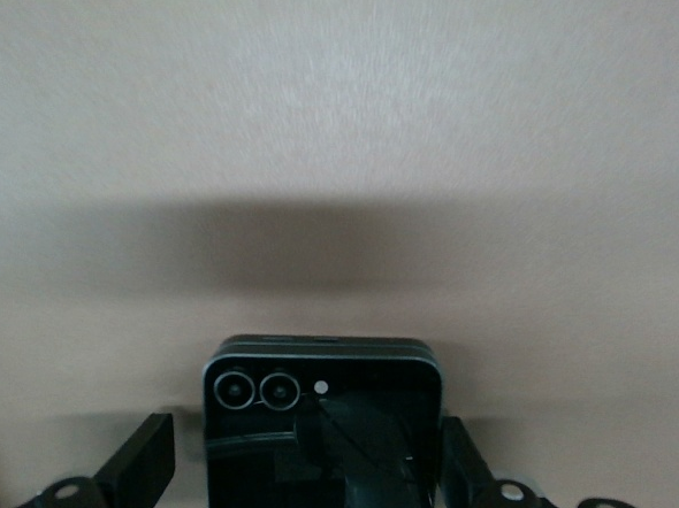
What is the distance between the surface at 165,316 and the surface at 412,171, measured point to point? A rough figure will do. Tell me briefly. About 9 centimeters, straight-line.
need distance the surface at 307,121 to the surface at 626,59
A rough figure will do. Tell me briefly. Somewhere around 9 centimeters.
Which one's further back, the surface at 586,505 or the surface at 165,316? Tell me briefly. The more distant is the surface at 165,316.
please estimate depth for the surface at 78,437
A rough figure will do. Tell me briefly. Maybe 15 centimeters.
7.6 centimeters: is the surface at 63,69 farther than that from the camera? True or false? True
